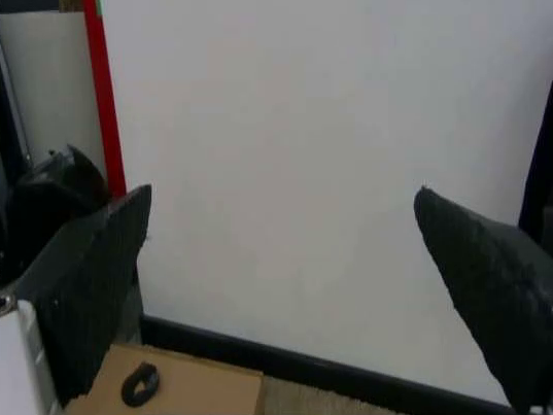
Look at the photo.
Looking at the point at [179, 78] and the point at [53, 180], the camera sits closer to the point at [179, 78].
Between the point at [100, 181] and the point at [490, 85], the one closer to the camera is the point at [490, 85].
The point at [361, 248] appears at a camera distance of 0.512m.
